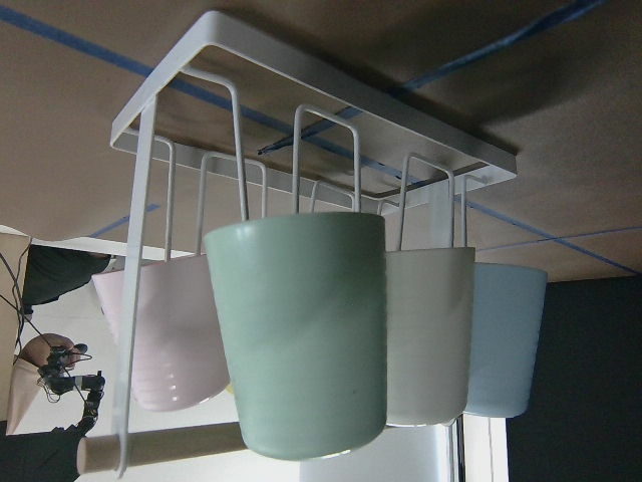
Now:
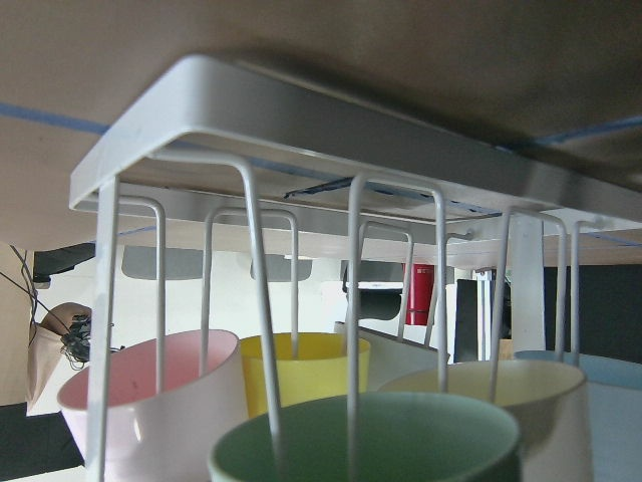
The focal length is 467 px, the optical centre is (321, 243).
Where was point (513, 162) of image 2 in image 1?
[396, 104]
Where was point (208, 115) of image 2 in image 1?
[216, 37]
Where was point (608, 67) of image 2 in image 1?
[413, 23]
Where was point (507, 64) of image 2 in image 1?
[363, 21]
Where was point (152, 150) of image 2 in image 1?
[184, 64]
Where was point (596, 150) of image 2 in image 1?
[445, 96]
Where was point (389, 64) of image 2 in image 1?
[306, 20]
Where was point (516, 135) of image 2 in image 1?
[391, 80]
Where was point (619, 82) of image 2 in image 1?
[424, 35]
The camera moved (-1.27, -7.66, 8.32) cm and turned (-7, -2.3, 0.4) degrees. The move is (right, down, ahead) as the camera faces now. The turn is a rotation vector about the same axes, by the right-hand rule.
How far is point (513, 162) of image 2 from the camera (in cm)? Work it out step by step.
In image 1: (396, 104)
Lens distortion: small
Without the rotation = (396, 104) rotated by (7, 2.3, -0.4) degrees = (418, 37)
Disparity in y = 37 - 162 = -125 px
Pixels from centre = 37 - 243 = -206 px
Depth = (focal length × move down - pixels from centre × move ahead) / disparity = (467 × (-7.66) - (-206) × 8.32) / (-125) = (-3577.22 - (-1713.92)) / (-125) = -1863.3 / (-125) = 14.9 cm
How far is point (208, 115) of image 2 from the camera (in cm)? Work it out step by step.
In image 1: (216, 37)
Lens distortion: small
Without the rotation = (216, 37) rotated by (7, 2.3, -0.4) degrees = (228, -33)
Disparity in y = -33 - 115 = -148 px
Pixels from centre = -33 - 243 = -276 px
Depth = (focal length × move down - pixels from centre × move ahead) / disparity = (467 × (-7.66) - (-276) × 8.32) / (-148) = (-3577.22 - (-2296.32)) / (-148) = -1280.9 / (-148) = 8.7 cm
